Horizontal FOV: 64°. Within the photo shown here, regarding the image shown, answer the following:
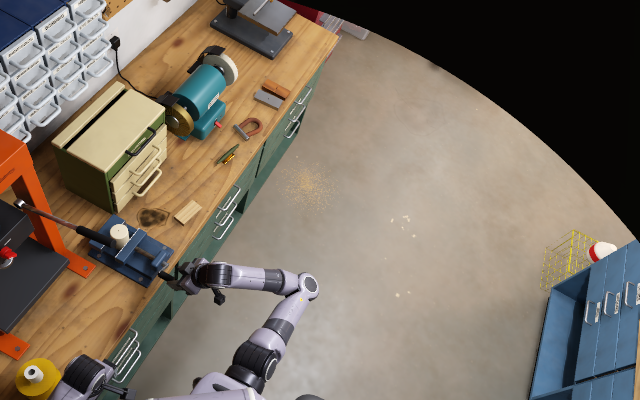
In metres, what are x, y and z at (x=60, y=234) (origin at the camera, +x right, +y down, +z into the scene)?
(-0.819, 0.109, 1.607)

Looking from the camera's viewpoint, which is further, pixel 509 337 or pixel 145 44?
pixel 509 337

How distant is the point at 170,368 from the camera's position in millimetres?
2314

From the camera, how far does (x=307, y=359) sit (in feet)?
8.172

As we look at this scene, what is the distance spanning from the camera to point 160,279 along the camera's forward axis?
1615mm

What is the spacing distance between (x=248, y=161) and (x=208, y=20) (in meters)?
0.750

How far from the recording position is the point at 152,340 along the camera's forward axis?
2.241 m

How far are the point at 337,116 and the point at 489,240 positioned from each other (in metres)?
1.243

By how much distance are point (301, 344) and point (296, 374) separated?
14.6 centimetres

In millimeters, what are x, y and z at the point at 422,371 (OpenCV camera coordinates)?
(525, 878, 2608)

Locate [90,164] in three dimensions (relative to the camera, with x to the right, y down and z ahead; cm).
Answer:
(-66.1, -10.2, 146.6)

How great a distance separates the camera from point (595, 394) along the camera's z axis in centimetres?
210.0

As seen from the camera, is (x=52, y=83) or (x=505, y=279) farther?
(x=505, y=279)

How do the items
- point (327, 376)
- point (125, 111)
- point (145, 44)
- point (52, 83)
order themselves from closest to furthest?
point (52, 83)
point (125, 111)
point (145, 44)
point (327, 376)

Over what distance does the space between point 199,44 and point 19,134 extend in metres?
0.997

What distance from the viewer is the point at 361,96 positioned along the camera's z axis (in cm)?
349.1

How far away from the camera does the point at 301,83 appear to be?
7.206 feet

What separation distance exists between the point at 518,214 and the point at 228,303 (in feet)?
6.418

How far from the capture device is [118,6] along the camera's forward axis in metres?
1.746

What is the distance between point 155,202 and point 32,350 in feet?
1.886

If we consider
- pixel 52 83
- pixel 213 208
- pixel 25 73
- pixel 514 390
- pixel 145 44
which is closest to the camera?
pixel 25 73

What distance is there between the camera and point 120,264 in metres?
1.593

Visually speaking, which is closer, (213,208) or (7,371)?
(7,371)
